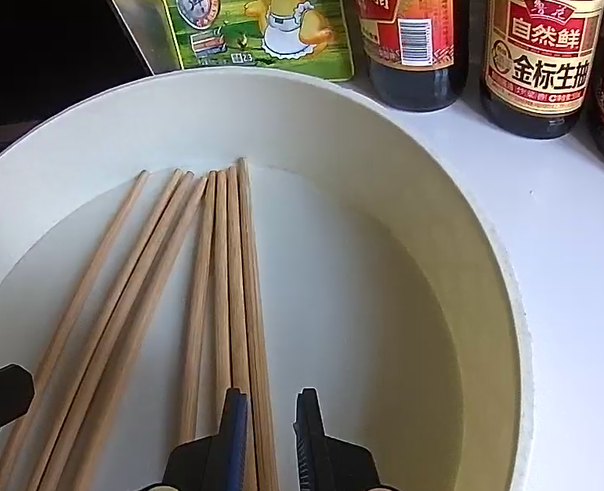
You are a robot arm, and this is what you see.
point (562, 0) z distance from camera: 178 mm
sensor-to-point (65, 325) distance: 214 mm
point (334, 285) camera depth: 203 mm
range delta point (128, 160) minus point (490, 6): 40 mm
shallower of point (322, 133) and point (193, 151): Point (322, 133)
